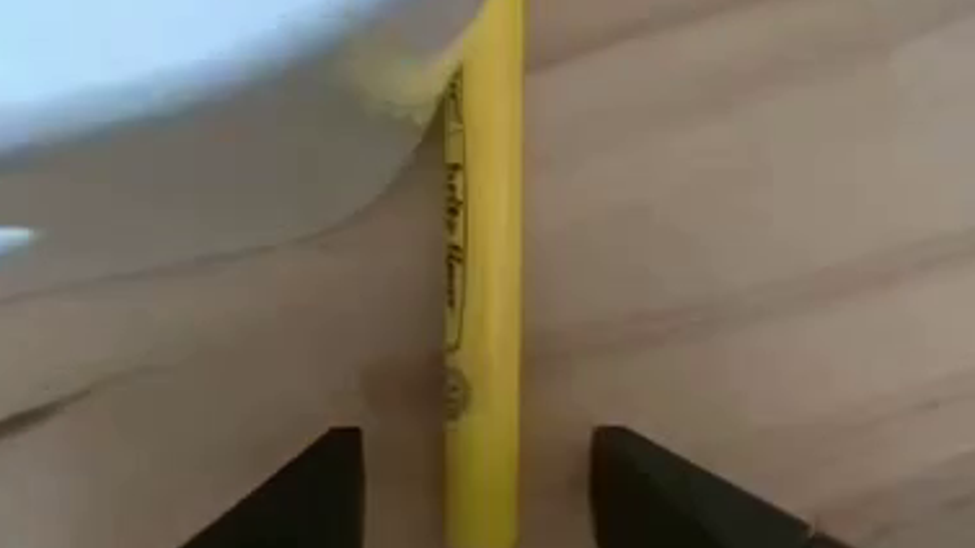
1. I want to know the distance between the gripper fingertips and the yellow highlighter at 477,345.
approx. 17 millimetres
